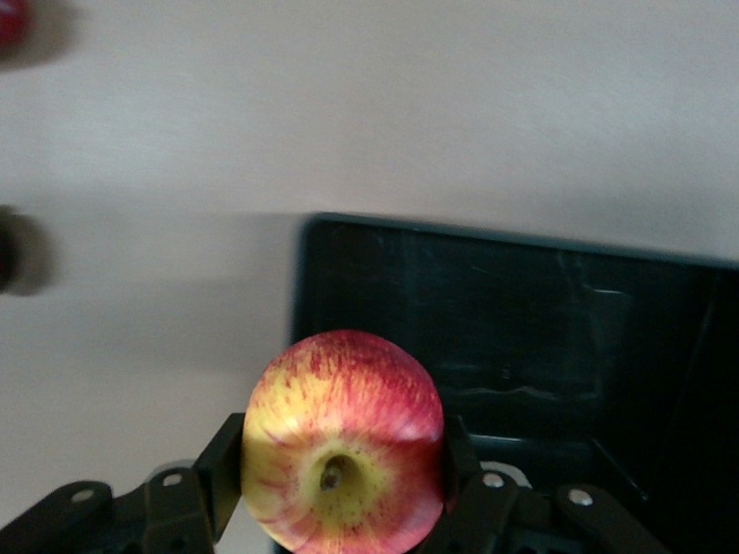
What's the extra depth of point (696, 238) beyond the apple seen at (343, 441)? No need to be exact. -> About 200 mm.
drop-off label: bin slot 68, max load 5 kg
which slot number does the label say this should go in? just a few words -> bin slot 68
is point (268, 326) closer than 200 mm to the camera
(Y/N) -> N.
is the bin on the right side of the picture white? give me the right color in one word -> black
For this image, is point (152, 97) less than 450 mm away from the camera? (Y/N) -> Y.
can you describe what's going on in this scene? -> a gripper is holding a red and yellow apple at the edge of a dark, empty-looking bin. the bin sits on a plain pale surface. a red object and a dark object are partly visible along the left edge.
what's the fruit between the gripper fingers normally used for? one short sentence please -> it's normally eaten as a snack or used in cooking.
